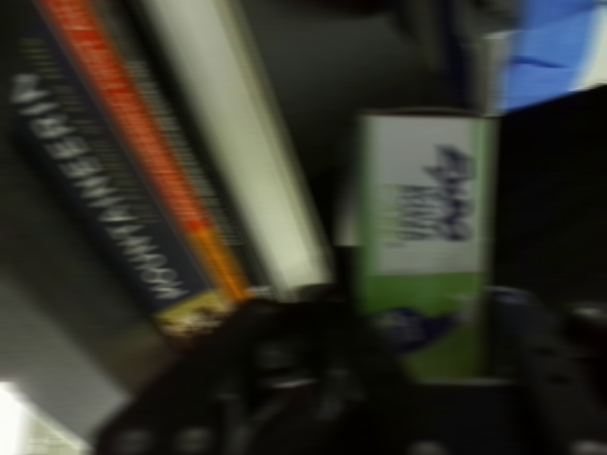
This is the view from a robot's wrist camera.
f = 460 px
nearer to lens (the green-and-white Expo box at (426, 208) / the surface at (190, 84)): the green-and-white Expo box at (426, 208)
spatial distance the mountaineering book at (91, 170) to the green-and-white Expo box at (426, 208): 13.8 centimeters
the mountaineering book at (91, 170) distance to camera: 19.1 centimeters
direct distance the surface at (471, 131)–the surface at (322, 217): 39.5 centimeters
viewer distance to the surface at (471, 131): 12.4 centimeters
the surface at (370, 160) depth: 12.3 centimeters
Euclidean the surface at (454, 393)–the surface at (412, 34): 40.0 centimeters
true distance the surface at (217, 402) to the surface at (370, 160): 7.0 centimeters
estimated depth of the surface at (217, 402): 9.2 centimeters
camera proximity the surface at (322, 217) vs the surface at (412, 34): the surface at (412, 34)
